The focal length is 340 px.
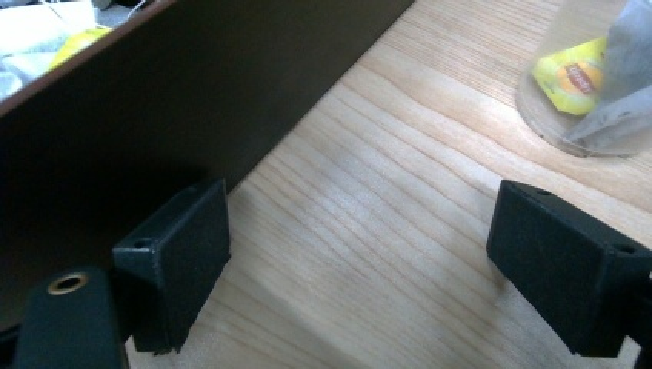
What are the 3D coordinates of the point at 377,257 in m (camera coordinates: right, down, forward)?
(0.016, 0.022, 0.100)

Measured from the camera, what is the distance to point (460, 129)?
0.397 ft

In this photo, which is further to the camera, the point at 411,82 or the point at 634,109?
the point at 411,82

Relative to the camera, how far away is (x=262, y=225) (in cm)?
10.5

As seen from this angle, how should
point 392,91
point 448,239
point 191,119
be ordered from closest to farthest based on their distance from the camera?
1. point 191,119
2. point 448,239
3. point 392,91

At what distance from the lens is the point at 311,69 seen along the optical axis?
0.109 m

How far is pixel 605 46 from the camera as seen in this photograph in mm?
89

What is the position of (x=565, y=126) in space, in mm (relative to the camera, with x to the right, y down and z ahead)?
(82, -20, 113)

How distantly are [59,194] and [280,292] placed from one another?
58 mm

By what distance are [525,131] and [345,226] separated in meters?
0.076

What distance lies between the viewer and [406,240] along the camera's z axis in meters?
0.102

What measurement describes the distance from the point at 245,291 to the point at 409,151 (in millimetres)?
71

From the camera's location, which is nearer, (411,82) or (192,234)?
(192,234)

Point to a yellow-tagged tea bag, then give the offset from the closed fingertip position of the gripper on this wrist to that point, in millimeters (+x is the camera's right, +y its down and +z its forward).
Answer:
(574, 76), offset (66, -39, -12)

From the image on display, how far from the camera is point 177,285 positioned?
61 mm

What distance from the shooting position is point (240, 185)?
0.111 m

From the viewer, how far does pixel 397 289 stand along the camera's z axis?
0.313 ft

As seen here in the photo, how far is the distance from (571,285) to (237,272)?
3.19 inches
